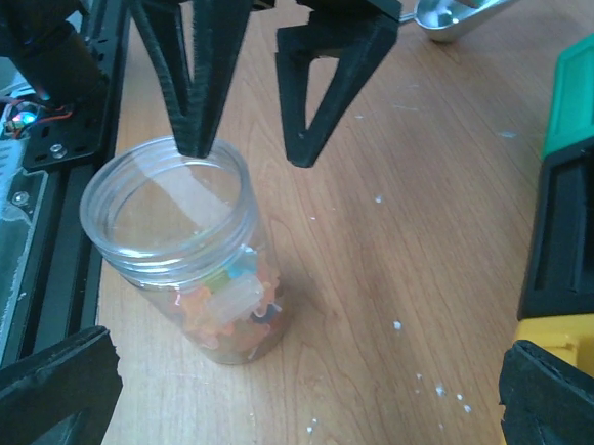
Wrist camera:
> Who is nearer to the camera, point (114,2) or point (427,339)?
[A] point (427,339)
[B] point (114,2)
[A]
